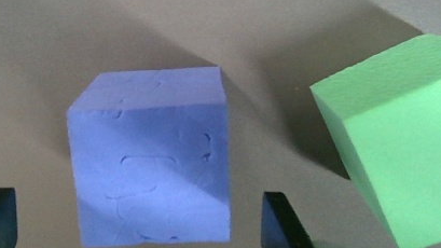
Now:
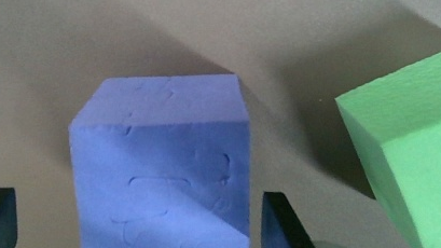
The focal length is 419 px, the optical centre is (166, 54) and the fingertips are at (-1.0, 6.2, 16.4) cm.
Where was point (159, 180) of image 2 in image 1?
[148, 158]
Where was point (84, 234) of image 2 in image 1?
[81, 210]
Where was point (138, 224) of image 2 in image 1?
[130, 200]
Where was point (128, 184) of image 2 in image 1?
[120, 163]
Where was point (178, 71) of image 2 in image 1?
[166, 65]
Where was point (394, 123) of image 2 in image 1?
[356, 103]
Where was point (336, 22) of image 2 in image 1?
[308, 16]
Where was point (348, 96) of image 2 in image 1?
[321, 84]
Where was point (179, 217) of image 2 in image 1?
[167, 192]
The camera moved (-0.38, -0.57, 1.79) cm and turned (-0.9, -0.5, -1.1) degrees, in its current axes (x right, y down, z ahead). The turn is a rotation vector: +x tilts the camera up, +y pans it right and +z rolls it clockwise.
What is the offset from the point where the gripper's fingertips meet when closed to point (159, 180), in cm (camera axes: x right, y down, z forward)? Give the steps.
In image 1: (148, 158)
Lens distortion: small
Corrected for the turn = (148, 158) rotated by (0.9, 0.5, 1.1) degrees = (150, 151)
Disparity in y = 151 − 180 = -29 px
Pixels from centre = 151 − 54 = 97 px
Depth = (focal length × move down − pixels from centre × move ahead) / disparity = (419 × (-0.57) − 97 × 1.79) / (-29) = (-238.83 − 173.63) / (-29) = -412.46 / (-29) = 14.2 cm
Right of the camera = (x − centre x) × depth / focal length = (159 − 166) × 14.2 / 419 = -0.2 cm
Down from the camera = (y − centre y) × depth / focal length = (180 − 54) × 14.2 / 419 = 4.3 cm
Offset = (right, down, depth) − fingertips = (-0.2, 4.3, 14.2) − (-1.0, 6.2, 16.4) = (0.8, -1.9, -2.2) cm
Between the fingers? no
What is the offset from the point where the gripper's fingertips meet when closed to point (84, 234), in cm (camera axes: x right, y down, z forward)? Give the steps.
In image 1: (81, 210)
Lens distortion: small
Corrected for the turn = (81, 210) rotated by (0.9, 0.5, 1.1) degrees = (82, 201)
Disparity in y = 201 − 234 = -33 px
Pixels from centre = 201 − 54 = 147 px
Depth = (focal length × move down − pixels from centre × move ahead) / disparity = (419 × (-0.57) − 147 × 1.79) / (-33) = (-238.83 − 263.13) / (-33) = -501.96 / (-33) = 15.2 cm
Right of the camera = (x − centre x) × depth / focal length = (84 − 166) × 15.2 / 419 = -3.0 cm
Down from the camera = (y − centre y) × depth / focal length = (234 − 54) × 15.2 / 419 = 6.5 cm
Offset = (right, down, depth) − fingertips = (-3.0, 6.5, 15.2) − (-1.0, 6.2, 16.4) = (-2.0, 0.3, -1.2) cm
Between the fingers? yes
